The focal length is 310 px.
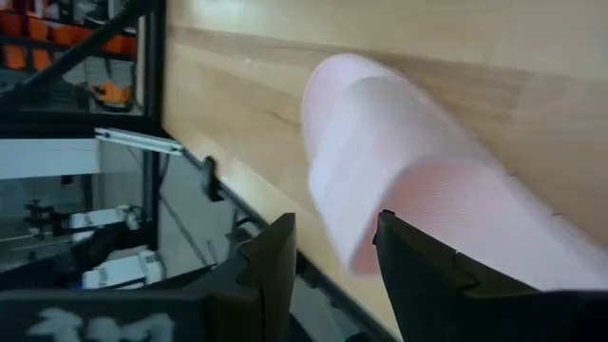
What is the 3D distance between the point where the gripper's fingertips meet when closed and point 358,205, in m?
0.056

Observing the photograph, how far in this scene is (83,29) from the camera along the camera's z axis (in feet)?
6.216

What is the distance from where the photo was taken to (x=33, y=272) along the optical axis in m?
0.504

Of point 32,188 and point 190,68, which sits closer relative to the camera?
point 190,68

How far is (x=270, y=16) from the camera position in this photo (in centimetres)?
29.9

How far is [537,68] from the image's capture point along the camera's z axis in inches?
5.63

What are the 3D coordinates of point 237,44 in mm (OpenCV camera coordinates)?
(-78, -148, 351)

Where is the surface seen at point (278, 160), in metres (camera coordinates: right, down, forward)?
(-0.027, -0.013, 0.307)

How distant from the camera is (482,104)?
162 mm

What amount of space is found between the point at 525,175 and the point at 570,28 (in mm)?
67

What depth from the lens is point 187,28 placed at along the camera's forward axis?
1.513 feet

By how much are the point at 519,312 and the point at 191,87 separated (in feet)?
1.616

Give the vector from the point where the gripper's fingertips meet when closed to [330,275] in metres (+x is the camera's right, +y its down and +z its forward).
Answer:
(0.010, 0.069, 0.152)

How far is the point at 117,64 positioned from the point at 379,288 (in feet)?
8.587

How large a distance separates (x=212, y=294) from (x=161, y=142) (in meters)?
0.551

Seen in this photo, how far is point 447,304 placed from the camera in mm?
62

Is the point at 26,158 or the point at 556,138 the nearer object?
the point at 556,138

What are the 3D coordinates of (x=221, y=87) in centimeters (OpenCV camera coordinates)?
(-10.6, -10.8, 38.9)

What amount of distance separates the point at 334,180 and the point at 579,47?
12.6 cm

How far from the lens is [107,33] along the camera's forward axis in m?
0.485

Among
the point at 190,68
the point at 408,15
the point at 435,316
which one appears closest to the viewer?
the point at 435,316

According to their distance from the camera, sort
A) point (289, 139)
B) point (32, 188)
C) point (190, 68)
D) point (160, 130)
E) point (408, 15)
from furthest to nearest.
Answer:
point (32, 188)
point (160, 130)
point (190, 68)
point (289, 139)
point (408, 15)

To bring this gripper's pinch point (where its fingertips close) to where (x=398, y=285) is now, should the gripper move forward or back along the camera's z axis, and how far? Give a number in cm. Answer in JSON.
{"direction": "back", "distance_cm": 2.4}

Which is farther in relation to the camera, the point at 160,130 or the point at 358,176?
the point at 160,130

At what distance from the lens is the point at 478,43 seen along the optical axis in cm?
16.1

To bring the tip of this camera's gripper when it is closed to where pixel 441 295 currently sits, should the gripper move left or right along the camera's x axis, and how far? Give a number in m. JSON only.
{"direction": "right", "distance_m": 0.018}

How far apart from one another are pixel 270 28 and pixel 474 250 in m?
0.263
